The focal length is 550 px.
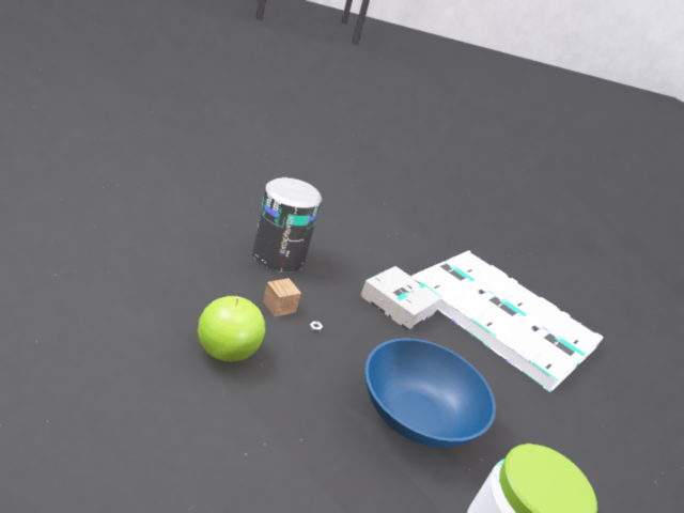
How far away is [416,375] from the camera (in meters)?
0.63

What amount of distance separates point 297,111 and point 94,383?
937mm

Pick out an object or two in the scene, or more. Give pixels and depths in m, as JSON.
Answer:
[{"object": "box", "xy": [401, 297], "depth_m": 0.726}, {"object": "block", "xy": [281, 297], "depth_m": 0.658}, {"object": "book", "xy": [510, 319], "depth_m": 0.767}, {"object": "can", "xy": [285, 224], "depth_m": 0.707}]

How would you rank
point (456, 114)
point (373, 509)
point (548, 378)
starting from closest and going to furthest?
point (373, 509) → point (548, 378) → point (456, 114)

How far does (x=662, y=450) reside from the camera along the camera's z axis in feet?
2.13

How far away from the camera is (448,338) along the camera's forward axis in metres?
0.73

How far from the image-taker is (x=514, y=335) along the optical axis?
0.74 m

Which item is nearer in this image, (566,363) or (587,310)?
(566,363)

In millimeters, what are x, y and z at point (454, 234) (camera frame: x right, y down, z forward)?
(201, -39, 988)

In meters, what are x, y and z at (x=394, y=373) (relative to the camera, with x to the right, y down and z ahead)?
(0.059, 0.131, 0.622)

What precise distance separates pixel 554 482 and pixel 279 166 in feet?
2.57

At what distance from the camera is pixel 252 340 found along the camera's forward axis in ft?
1.86

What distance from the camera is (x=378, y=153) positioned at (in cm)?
123.2

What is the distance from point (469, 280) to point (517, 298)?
0.07 metres

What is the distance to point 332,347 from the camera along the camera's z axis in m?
0.65

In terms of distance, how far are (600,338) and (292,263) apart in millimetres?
447

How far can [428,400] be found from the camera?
0.61 meters

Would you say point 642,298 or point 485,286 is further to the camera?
point 642,298
